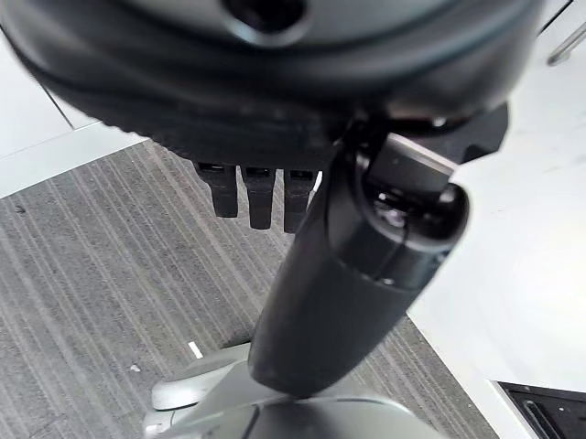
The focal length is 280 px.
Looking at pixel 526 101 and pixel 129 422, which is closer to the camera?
pixel 526 101

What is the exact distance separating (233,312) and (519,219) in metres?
0.55

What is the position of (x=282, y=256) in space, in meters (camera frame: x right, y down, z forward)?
(-0.057, 0.065, 0.687)

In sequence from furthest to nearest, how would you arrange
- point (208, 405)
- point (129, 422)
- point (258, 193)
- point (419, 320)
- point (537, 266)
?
point (419, 320) → point (129, 422) → point (537, 266) → point (258, 193) → point (208, 405)

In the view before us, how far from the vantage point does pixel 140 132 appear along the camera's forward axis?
0.06 metres

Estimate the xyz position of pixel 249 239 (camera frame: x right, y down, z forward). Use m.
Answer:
(-0.137, 0.022, 0.681)

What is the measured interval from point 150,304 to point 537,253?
2.250 feet

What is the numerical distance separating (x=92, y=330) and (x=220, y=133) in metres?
0.69

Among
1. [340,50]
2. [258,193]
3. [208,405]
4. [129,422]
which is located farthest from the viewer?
[129,422]

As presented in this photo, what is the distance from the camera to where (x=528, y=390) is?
0.52 metres

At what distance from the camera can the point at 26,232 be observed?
23.01 inches

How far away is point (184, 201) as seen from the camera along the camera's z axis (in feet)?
2.21

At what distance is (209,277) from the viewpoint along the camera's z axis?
2.092ft

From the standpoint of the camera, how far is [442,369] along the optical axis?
1.914 feet

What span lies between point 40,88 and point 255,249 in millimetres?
472

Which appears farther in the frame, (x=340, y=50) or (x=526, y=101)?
(x=526, y=101)

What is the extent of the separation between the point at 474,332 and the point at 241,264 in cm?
51.6

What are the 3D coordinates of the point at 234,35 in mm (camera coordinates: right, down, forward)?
(-10, -29, 41)

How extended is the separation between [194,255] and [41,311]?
0.30 meters

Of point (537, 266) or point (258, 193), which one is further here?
point (537, 266)

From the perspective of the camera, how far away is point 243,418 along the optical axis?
0.307ft

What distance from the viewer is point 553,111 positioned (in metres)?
0.25

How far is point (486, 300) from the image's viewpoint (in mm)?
472
